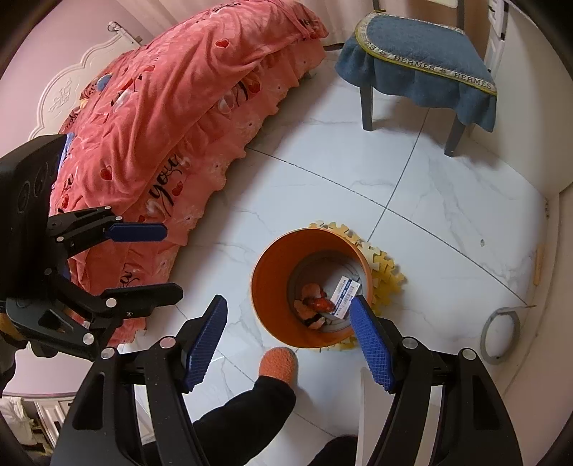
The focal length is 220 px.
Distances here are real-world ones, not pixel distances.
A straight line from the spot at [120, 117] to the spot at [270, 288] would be 65.7 cm long.
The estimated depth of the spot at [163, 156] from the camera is 55.2 cm.
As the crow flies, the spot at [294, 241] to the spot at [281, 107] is 80.1 cm.
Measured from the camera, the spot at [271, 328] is 38.3 cm away.
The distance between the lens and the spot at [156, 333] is 87.9 cm.
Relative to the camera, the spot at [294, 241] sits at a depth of 46.1 cm.
